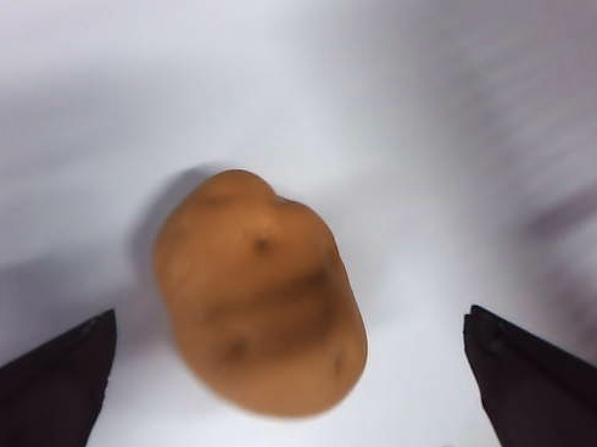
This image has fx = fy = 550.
Find the true width of the potato. Measure in mm.
69 millimeters.
Looking at this photo, what's the depth of the potato in mm?
190 millimeters.
